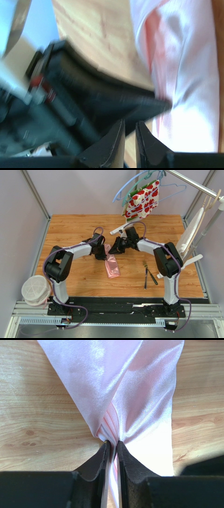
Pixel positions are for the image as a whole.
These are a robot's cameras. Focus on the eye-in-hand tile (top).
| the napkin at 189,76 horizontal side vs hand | Right. |
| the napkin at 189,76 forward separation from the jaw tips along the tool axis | 3.8 cm. |
